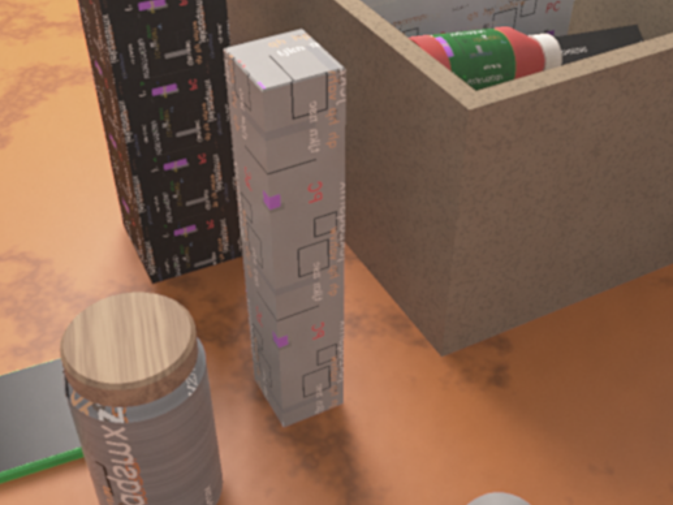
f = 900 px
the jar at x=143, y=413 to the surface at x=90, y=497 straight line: 11.2 cm
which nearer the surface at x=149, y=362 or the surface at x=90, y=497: the surface at x=149, y=362
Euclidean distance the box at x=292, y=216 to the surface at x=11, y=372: 22.0 cm
